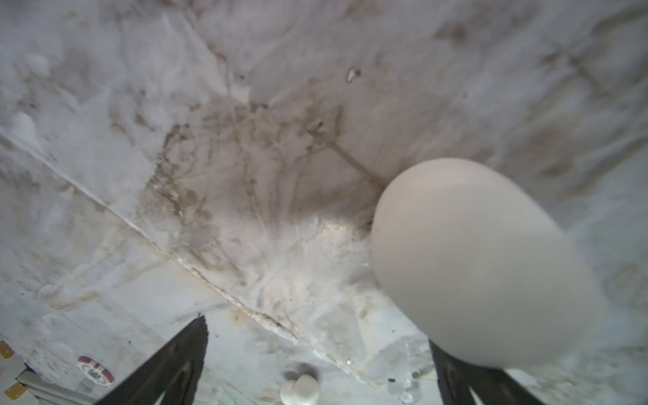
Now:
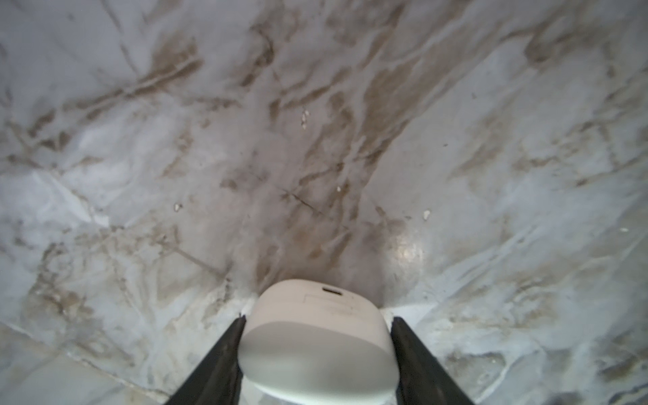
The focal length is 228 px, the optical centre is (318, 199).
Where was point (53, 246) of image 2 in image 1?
[177, 128]
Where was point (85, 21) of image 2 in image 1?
out of view
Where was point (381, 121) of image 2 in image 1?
out of view
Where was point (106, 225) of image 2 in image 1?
[245, 101]
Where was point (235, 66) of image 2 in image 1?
out of view
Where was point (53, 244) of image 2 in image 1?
[177, 126]
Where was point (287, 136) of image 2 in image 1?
out of view
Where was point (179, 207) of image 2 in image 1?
[355, 74]
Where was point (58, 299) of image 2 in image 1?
[175, 197]
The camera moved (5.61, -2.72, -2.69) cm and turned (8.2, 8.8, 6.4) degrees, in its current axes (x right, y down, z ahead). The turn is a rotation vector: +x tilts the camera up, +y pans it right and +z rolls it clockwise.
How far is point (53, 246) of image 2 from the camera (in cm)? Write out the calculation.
Match in image 1: (177, 128)
Lens distortion: small
Without the rotation = (177, 128) rotated by (-8.2, -8.8, -6.4) degrees = (122, 176)
Parallax in y = 176 − 246 = -70 px
Pixels from centre = 176 − 199 = -23 px
Depth = (focal length × move down − pixels from centre × move ahead) ÷ parallax = (228 × (-2.72) − (-23) × (-2.69)) ÷ (-70) = (-620.16 − 61.87) ÷ (-70) = -682.03 ÷ (-70) = 9.7 cm
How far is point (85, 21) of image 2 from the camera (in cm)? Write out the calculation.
Match in image 1: out of view, so can't triangulate
Depth ≈ 7.8 cm
